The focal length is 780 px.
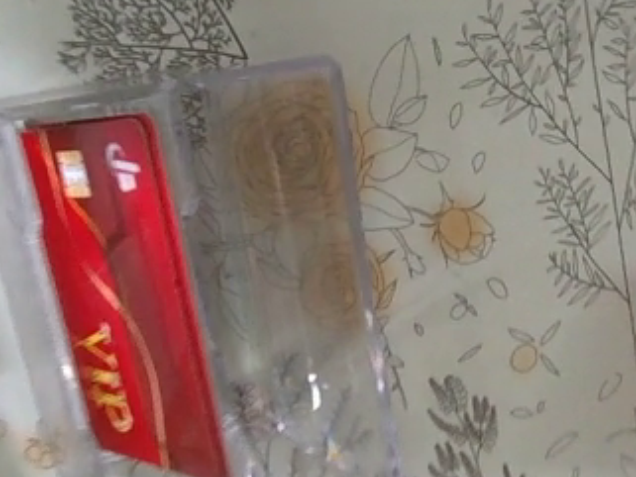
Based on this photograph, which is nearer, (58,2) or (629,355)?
(58,2)

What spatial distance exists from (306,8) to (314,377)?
0.346ft

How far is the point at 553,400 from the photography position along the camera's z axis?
0.825ft

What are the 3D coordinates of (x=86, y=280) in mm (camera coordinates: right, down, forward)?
(-55, 10, 182)

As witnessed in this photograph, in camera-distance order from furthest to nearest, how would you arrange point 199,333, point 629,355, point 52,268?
point 629,355
point 52,268
point 199,333

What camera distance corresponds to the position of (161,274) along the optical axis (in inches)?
6.50

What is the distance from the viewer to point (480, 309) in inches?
9.40

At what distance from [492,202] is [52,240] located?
0.412 feet

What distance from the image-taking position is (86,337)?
0.190 metres

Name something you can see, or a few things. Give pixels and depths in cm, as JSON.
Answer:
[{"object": "red cards", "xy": [119, 323], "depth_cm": 17.9}]

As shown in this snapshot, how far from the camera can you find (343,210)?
222 mm

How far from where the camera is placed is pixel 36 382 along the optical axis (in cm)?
21.2

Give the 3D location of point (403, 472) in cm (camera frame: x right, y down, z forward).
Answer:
(2.7, 7.3, 24.4)

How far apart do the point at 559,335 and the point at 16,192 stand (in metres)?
0.168

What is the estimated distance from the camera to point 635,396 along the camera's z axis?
25.9 cm

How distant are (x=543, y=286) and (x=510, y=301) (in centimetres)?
1.2

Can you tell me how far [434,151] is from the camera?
22.4 centimetres

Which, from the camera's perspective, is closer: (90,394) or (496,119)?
(90,394)
